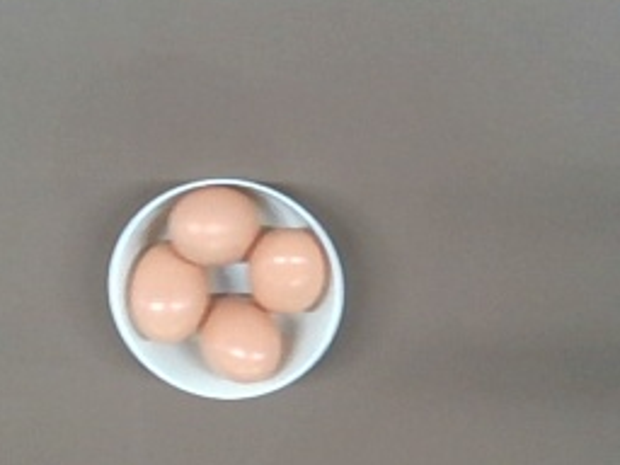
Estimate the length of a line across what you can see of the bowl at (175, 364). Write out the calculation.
True size ≈ 12.1 cm
Edge pixels: (107, 289), (342, 289)
Size in the image = 342 - 107 = 235 px
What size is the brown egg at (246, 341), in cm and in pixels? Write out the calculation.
True size ≈ 4.4 cm
Edge pixels: (202, 327), (283, 353)
Size in the image = √((283 - 202)² + (353 - 327)²) = 85 px
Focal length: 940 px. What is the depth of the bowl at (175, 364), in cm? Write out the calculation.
Distance from the camera = focal length · true size / size in the image = 940 · 12.1 / 235 = 48.4 cm
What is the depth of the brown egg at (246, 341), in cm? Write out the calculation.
Distance from the camera = focal length · true size / size in the image = 940 · 4.4 / 85 = 48.7 cm
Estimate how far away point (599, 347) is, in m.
0.527
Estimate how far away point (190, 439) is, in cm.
56.0
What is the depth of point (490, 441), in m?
0.550
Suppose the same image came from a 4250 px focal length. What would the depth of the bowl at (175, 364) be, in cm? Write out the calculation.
Distance from the camera = focal length · true size / size in the image = 4250 · 12.1 / 235 = 218.8 cm
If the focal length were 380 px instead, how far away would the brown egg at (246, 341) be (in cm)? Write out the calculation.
Distance from the camera = focal length · true size / size in the image = 380 · 4.4 / 85 = 19.7 cm
